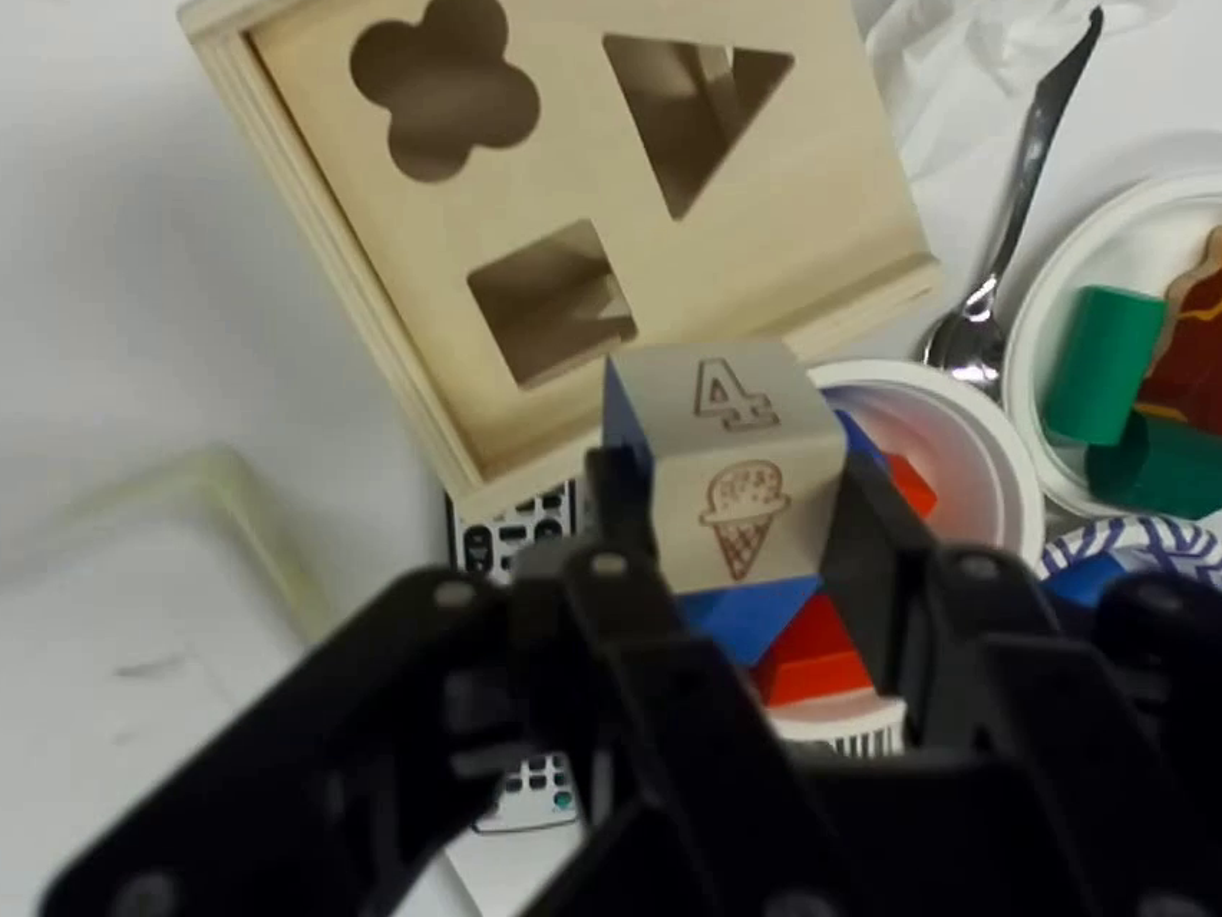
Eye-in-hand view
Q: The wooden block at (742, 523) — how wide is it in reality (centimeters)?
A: The true width of the wooden block at (742, 523) is 3 centimeters.
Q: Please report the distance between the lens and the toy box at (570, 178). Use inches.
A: The distance from the camera to the toy box at (570, 178) is 10 inches.
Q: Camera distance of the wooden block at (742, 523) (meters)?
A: The camera sees the wooden block at (742, 523) at a depth of 0.16 meters.
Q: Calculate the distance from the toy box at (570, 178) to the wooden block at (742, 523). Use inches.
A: distance from the toy box at (570, 178) to the wooden block at (742, 523) is roughly 5 inches
